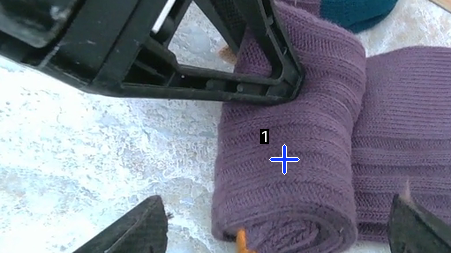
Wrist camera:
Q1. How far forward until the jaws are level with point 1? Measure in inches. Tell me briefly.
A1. 1.1 inches or so.

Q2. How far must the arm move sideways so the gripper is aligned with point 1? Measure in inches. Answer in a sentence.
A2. My estimate is 0.1 inches to the right.

